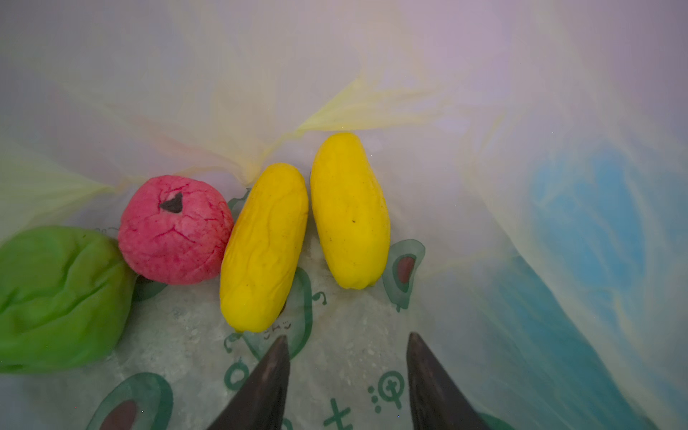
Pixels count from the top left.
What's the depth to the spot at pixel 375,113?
29.1 centimeters.
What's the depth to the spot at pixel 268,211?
16.0 centimeters.
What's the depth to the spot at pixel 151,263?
13.5 centimeters.
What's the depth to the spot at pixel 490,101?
32.1 centimeters.
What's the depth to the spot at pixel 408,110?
29.8 centimeters.
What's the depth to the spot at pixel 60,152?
22.7 centimeters.
